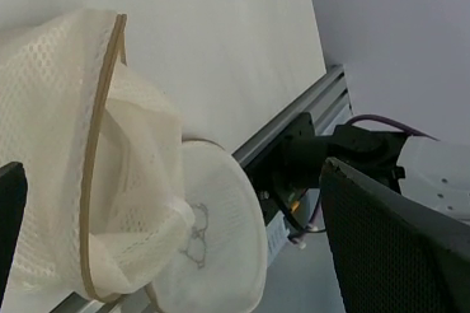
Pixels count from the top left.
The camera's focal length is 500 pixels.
Input: gripper has to go right for the laundry bag located at x=46, y=97?
A) Yes B) No
Output: B
Input: How far does the hand have to reach forward to get level with the laundry bag located at x=46, y=97?
A) 45 mm B) 99 mm
Output: B
